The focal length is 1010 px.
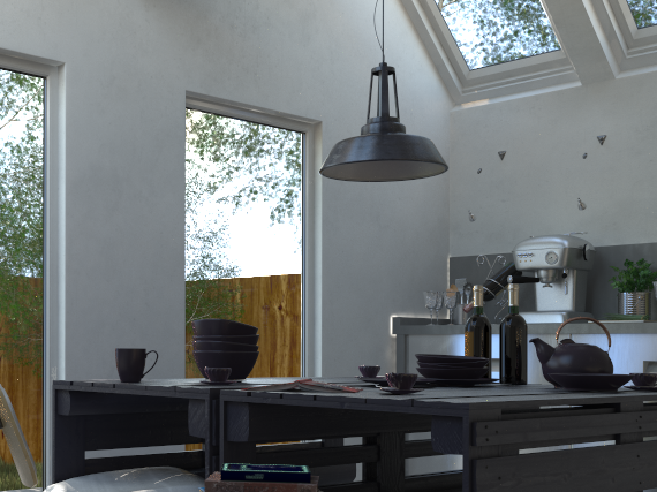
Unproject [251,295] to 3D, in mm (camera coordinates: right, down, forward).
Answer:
(-388, 250, 5183)

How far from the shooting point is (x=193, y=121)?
496 centimetres

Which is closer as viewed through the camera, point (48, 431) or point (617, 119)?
point (48, 431)

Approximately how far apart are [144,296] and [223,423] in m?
1.92

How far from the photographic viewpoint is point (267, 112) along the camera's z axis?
5.33 metres

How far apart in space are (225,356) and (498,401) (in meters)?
1.19

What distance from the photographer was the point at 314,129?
561 cm

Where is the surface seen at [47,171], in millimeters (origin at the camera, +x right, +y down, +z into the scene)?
(-1192, -333, 4262)

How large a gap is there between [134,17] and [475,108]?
2.47m

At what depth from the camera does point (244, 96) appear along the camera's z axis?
202 inches

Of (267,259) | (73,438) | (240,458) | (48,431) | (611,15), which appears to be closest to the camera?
(240,458)

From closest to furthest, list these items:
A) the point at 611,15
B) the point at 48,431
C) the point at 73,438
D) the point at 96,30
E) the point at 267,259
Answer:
the point at 73,438 < the point at 48,431 < the point at 96,30 < the point at 267,259 < the point at 611,15

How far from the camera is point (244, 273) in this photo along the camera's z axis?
5157 millimetres

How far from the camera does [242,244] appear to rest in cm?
516

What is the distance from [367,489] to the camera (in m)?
3.18

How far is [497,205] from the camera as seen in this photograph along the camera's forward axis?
20.5 feet

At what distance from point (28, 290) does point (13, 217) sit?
0.32 meters

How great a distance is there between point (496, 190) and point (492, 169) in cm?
13

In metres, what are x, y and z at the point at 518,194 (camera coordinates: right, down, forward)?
(1.06, -0.28, 6.16)

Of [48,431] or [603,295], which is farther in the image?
[603,295]

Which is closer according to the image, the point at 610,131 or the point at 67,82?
the point at 67,82

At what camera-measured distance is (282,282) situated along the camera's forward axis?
5370 mm

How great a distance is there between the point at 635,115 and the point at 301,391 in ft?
11.8
